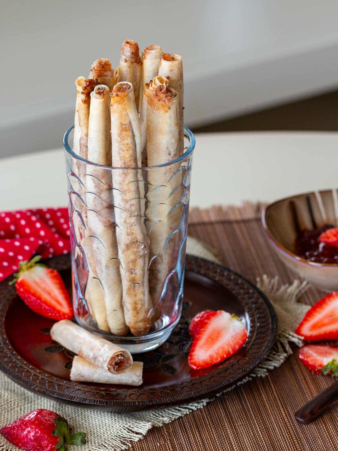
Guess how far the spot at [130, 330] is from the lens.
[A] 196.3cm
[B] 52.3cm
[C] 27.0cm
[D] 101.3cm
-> [B]
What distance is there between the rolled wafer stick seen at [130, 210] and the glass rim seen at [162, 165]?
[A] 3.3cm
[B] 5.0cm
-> [A]
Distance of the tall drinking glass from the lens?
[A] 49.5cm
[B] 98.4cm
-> [A]
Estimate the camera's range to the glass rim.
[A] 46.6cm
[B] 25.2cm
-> [A]
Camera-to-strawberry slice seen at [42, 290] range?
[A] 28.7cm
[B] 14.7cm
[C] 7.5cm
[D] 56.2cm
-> [D]
